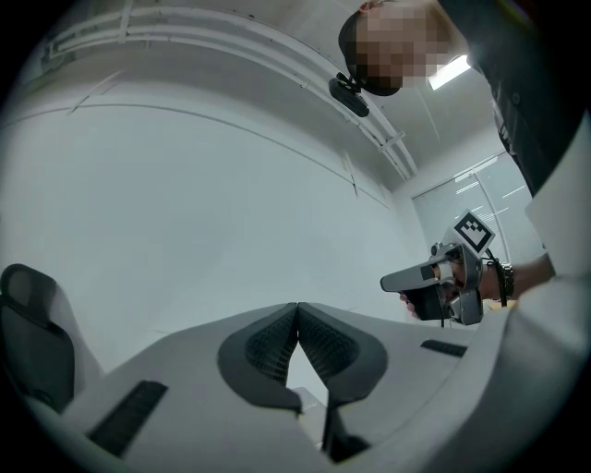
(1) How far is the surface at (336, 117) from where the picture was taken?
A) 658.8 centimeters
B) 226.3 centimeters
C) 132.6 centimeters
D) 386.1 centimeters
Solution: C
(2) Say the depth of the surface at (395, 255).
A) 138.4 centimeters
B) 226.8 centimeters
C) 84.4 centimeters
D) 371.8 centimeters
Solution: A
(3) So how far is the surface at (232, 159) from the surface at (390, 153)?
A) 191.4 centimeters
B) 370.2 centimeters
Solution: A
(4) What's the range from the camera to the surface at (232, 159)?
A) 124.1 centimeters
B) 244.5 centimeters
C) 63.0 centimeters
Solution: C
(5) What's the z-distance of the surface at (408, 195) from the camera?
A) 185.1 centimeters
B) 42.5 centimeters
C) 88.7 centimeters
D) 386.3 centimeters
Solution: A
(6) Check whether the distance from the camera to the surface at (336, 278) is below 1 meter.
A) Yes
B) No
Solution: A
